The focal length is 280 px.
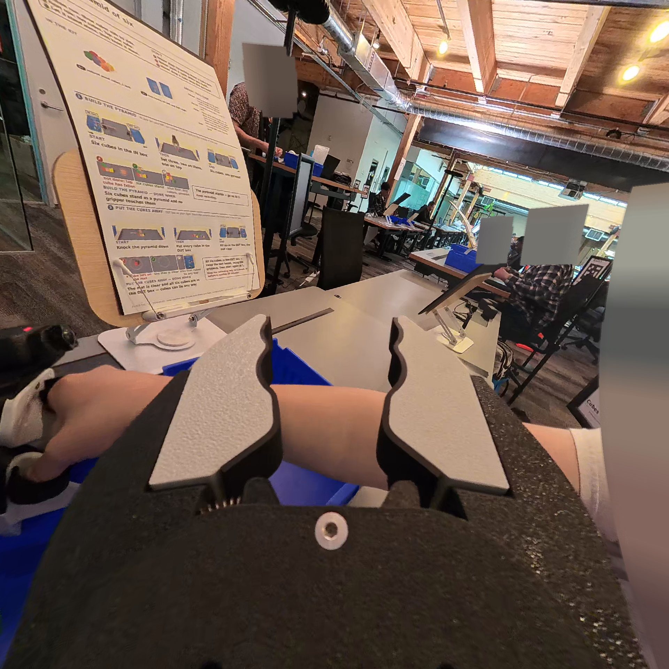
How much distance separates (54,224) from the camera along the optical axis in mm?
2614

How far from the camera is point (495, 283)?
77.91 inches

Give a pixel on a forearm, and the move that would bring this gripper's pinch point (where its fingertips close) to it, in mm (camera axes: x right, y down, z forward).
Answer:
(325, 420), offset (-7, 88, 119)

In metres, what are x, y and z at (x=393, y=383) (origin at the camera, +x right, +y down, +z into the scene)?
(0.023, 0.019, 0.107)

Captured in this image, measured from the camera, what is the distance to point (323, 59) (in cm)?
485.7

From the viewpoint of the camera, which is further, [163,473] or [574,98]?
[574,98]

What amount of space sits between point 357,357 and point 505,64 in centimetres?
635.5

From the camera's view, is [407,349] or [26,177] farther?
[26,177]

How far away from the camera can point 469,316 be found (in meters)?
1.57

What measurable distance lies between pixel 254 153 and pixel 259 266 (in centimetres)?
245.8

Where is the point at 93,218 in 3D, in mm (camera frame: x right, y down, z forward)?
(-315, -152, 367)

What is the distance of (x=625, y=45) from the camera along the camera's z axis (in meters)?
3.29

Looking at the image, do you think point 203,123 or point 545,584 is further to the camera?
point 203,123

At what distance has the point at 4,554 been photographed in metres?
0.26

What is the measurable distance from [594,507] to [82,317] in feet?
7.27

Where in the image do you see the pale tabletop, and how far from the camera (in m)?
(362, 336), 0.922 m

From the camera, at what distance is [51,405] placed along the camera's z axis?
22.5 centimetres

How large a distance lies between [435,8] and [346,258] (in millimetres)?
4732

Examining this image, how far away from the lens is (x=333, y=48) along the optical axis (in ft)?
15.41
